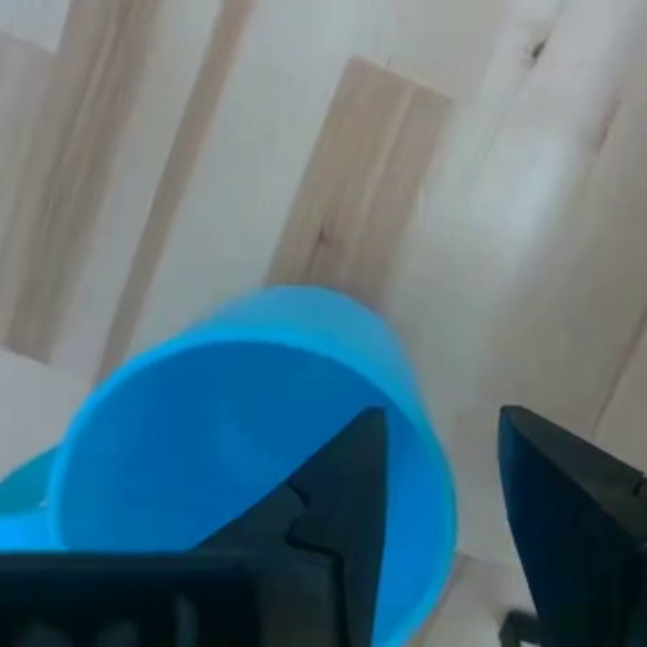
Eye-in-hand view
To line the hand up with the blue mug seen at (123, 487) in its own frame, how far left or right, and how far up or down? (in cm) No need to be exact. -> 7 centimeters left, 3 centimeters down
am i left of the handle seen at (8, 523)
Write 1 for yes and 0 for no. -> 0
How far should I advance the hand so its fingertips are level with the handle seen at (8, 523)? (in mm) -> ~12 millimeters
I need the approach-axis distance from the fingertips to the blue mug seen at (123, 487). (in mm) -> ~21 millimeters
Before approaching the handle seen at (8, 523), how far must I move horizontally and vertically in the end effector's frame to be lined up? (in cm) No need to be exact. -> 10 centimeters left, 3 centimeters down
